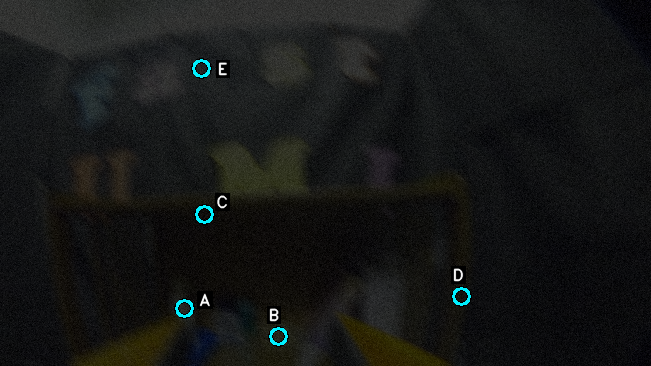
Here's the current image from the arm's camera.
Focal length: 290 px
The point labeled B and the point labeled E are 48.9 inches apart.
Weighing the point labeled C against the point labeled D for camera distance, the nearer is the point labeled D.
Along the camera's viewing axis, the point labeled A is 19.9 inches out.
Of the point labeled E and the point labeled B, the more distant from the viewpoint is the point labeled E.
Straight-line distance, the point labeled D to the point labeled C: 22.0 inches.
